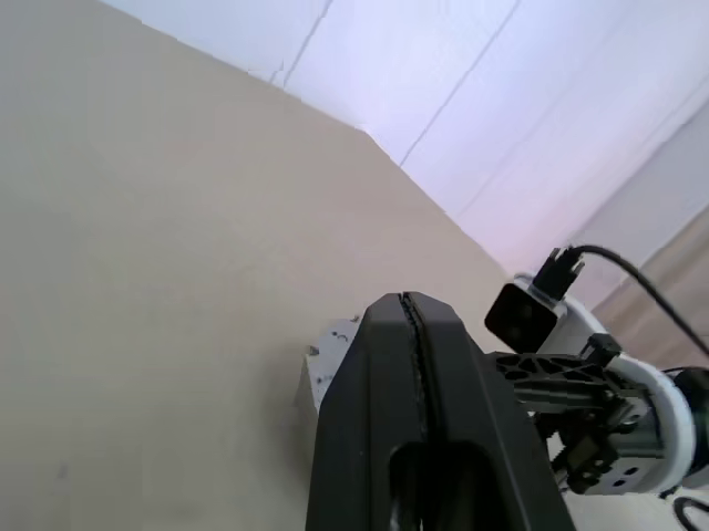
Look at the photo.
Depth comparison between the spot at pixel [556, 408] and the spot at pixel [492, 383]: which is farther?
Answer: It's the spot at pixel [556, 408].
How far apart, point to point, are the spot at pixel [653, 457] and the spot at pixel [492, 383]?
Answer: approx 0.195 m
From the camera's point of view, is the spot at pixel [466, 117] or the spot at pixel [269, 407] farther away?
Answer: The spot at pixel [466, 117], it's more distant.
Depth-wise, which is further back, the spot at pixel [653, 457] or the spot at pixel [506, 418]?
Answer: The spot at pixel [653, 457] is farther.
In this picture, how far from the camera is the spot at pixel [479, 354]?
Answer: About 0.071 m.
